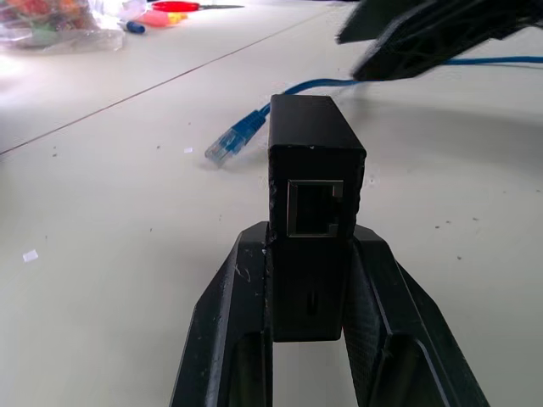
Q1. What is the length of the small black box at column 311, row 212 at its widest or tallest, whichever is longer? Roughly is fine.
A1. Around 7 centimetres.

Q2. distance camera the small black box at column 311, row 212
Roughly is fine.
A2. Around 8 centimetres.

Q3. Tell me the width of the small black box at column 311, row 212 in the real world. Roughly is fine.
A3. Around 2 centimetres.

